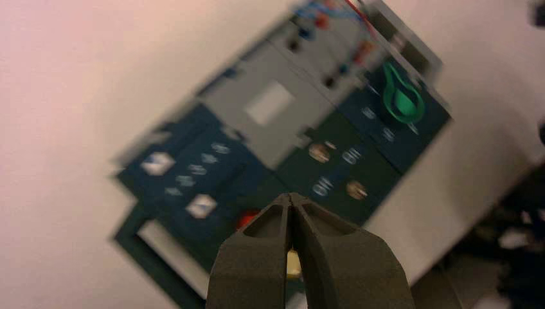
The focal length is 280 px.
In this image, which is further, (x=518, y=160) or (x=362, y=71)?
(x=518, y=160)

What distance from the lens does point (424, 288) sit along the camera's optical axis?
1.866 ft

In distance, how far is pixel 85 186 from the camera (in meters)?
0.33

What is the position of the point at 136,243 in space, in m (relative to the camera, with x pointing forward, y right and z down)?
(0.246, -0.120, 0.077)

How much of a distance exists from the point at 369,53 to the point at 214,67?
0.655 feet

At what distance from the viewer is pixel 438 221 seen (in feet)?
1.28

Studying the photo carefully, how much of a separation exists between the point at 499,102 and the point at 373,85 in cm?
28.1

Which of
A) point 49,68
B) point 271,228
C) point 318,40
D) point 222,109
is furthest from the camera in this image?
point 49,68

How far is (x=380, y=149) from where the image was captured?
30.0 cm

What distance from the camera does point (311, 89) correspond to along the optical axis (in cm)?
29.9

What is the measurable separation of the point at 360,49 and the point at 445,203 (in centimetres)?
25.4

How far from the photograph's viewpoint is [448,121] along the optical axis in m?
0.32

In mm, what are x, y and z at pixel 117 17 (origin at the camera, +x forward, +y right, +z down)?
(369, -207, -187)

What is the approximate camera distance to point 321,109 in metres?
0.30

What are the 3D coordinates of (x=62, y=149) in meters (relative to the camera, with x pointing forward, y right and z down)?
(0.331, -0.251, -0.009)

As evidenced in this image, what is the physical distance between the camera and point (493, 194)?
0.41 meters

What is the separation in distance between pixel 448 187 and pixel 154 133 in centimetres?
39.9

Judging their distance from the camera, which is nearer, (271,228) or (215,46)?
(271,228)

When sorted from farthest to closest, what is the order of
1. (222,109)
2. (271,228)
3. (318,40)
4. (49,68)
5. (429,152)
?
(429,152) > (49,68) > (318,40) > (222,109) > (271,228)

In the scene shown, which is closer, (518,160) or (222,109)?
(222,109)

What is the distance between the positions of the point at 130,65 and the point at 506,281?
619 millimetres

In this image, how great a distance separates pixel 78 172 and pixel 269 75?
25.4 centimetres

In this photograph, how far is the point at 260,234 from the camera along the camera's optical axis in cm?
9.1
